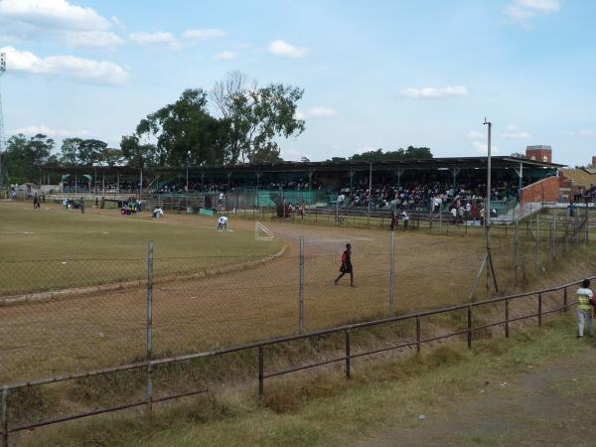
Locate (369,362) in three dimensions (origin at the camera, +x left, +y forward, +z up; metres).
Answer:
(-1.40, 12.44, -2.73)

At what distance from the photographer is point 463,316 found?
1616 cm

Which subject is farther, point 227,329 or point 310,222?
point 310,222

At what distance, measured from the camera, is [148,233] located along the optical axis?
108ft

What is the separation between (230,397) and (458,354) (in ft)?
19.0

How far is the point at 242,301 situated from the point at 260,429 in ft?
22.2

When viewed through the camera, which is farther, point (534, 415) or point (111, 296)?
point (111, 296)

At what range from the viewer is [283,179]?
248 ft

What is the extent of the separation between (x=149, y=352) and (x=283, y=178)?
66874 millimetres

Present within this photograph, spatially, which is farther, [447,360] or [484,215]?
[484,215]

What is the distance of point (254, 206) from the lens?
187 ft

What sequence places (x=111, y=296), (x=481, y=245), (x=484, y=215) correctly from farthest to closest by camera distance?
(x=484, y=215), (x=481, y=245), (x=111, y=296)

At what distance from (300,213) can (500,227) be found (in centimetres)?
1747

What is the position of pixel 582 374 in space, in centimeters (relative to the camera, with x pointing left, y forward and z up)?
(-528, 1170, -281)

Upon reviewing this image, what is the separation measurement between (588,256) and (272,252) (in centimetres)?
1458

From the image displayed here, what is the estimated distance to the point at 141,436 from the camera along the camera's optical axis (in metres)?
7.75

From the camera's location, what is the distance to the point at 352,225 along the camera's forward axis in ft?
144

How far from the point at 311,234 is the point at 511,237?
36.5 feet

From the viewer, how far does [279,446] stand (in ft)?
24.8

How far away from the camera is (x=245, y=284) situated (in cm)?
1752

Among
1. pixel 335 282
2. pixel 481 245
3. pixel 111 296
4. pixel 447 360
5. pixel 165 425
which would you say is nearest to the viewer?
pixel 165 425

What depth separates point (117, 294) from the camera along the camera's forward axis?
15141mm

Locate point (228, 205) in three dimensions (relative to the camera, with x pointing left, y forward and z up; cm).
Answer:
(653, 5962, 174)
